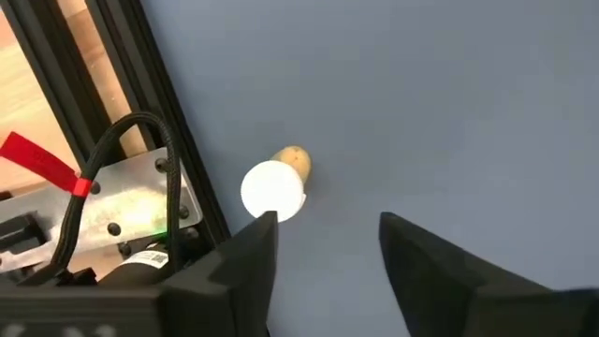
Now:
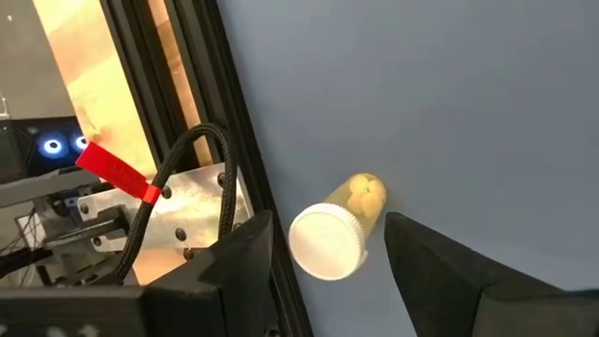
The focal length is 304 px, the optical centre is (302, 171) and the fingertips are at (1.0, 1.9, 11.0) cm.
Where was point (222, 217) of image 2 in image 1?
[168, 201]
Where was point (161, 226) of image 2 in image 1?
[91, 223]
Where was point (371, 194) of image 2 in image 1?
[299, 160]
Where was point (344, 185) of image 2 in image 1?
[275, 157]
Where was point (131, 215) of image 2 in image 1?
[47, 220]
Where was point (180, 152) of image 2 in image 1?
[110, 142]
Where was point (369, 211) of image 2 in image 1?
[300, 170]
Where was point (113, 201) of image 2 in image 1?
[21, 209]
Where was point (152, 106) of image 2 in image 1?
[69, 99]
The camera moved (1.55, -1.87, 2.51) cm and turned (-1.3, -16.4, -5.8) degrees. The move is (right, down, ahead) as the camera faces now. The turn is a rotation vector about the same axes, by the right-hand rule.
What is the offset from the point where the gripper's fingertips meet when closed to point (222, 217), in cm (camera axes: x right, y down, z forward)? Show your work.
In image 1: (168, 201)
Lens distortion: small
Without the rotation = (168, 201) rotated by (1.3, 16.4, 5.8) degrees = (261, 184)
Shift in x = 261 − 222 = 39 px
Pixels from centre = 261 − 302 = -41 px
Depth = (focal length × move right − pixels from centre × move ahead) / shift = (304 × 1.55 − (-41) × 2.51) / 39 = (471.2 − (-102.91)) / 39 = 574.11 / 39 = 14.7 cm
Right of the camera = (x − centre x) × depth / focal length = (222 − 302) × 14.7 / 304 = -3.9 cm
Down from the camera = (y − centre y) × depth / focal length = (217 − 171) × 14.7 / 304 = 2.2 cm
From the fingertips = (right, down, depth) − fingertips = (-3.9, 2.2, 14.7) − (1.0, 1.9, 11.0) = (-4.9, 0.3, 3.7) cm
Is that point where the fingertips would close? no
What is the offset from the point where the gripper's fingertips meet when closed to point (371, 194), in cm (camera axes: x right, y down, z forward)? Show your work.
In image 1: (299, 160)
Lens distortion: small
Without the rotation = (299, 160) rotated by (1.3, 16.4, 5.8) degrees = (390, 157)
Shift in y = 157 − 194 = -37 px
Pixels from centre = 157 − 171 = -14 px
Depth = (focal length × move down − pixels from centre × move ahead) / shift = (304 × (-1.87) − (-14) × 2.51) / (-37) = (-568.48 − (-35.14)) / (-37) = -533.34 / (-37) = 14.4 cm
Right of the camera = (x − centre x) × depth / focal length = (371 − 302) × 14.4 / 304 = 3.3 cm
Down from the camera = (y − centre y) × depth / focal length = (194 − 171) × 14.4 / 304 = 1.1 cm
From the fingertips = (right, down, depth) − fingertips = (3.3, 1.1, 14.4) − (1.0, 1.9, 11.0) = (2.3, -0.8, 3.4) cm
Is that point where the fingertips would close? no
